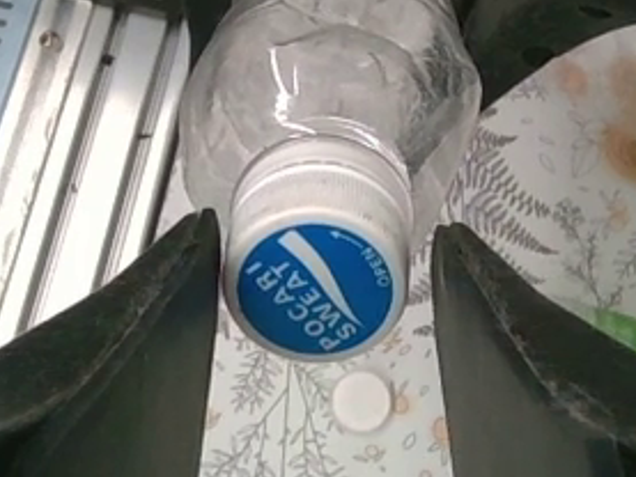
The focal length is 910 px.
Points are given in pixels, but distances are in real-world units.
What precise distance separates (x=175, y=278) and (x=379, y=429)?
0.359 metres

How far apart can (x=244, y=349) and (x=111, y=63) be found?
6.85 inches

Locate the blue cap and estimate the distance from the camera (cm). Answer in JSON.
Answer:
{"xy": [315, 285], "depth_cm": 14.4}

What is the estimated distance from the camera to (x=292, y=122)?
164 millimetres

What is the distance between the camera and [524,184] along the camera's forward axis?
0.499 m

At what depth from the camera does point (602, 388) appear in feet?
0.267

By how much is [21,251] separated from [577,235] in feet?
0.960

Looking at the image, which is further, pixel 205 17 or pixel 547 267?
pixel 547 267

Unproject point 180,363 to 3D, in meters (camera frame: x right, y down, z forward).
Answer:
(-0.016, 0.015, 0.111)

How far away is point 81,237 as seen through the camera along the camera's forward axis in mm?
464

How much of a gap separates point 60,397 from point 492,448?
43 mm

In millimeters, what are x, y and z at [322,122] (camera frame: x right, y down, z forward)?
(1, -21, 163)

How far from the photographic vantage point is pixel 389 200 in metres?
0.151

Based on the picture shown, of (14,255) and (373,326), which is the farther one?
(14,255)

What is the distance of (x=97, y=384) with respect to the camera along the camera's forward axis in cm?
8.3

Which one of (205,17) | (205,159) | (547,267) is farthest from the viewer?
(547,267)

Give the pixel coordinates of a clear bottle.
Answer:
(331, 85)

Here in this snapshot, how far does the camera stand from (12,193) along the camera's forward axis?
0.466m

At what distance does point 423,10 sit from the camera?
0.186 m
